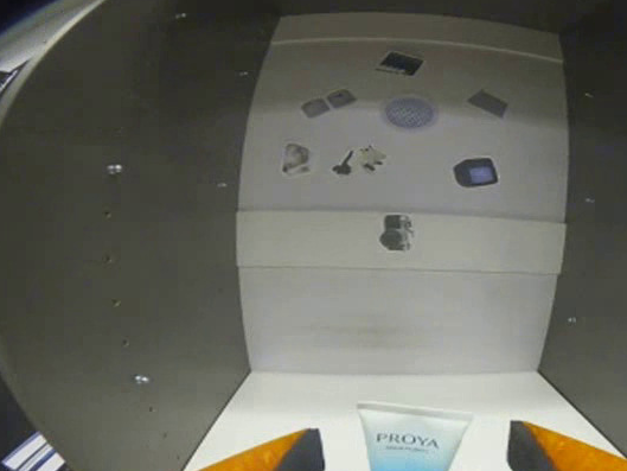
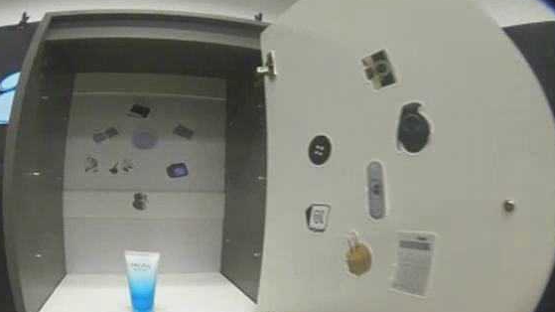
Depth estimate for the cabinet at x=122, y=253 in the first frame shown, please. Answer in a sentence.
That's 25 cm.
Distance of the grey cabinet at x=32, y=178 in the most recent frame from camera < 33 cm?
no
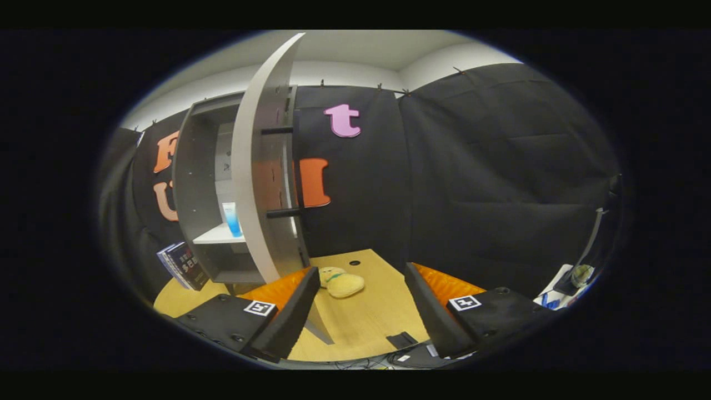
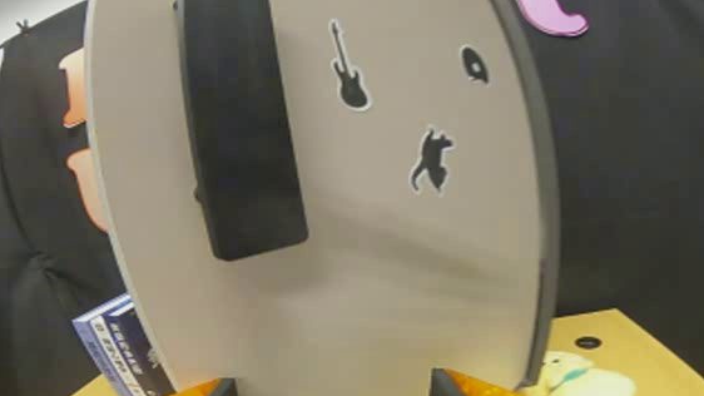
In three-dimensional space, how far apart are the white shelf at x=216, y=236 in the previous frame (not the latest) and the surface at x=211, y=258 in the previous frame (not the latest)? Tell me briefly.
Somewhere around 21 cm.
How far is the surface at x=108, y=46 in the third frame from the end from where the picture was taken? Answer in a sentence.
That's 57 cm.
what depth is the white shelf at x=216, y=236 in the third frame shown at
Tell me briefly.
Looks like 49 cm.
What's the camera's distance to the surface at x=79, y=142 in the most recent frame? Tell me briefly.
Looks like 96 cm.
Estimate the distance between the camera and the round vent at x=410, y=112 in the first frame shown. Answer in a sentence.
I'd estimate 45 cm.
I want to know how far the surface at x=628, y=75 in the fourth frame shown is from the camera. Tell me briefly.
Close to 88 cm.
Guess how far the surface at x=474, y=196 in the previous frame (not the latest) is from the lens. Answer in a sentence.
Its depth is about 86 cm.
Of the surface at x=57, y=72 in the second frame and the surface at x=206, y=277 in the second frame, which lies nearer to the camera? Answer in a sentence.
The surface at x=57, y=72 in the second frame sits closer.
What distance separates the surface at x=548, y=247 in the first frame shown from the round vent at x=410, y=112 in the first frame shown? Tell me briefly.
About 26 cm.
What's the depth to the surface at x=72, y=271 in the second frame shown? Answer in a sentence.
The surface at x=72, y=271 in the second frame shown sits about 61 cm away.
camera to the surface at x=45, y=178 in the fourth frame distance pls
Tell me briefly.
About 95 cm.
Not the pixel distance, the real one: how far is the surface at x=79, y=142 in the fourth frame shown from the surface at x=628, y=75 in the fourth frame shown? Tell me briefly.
Around 151 cm, point to point.
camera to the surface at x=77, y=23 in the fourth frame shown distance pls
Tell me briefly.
Maybe 95 cm.
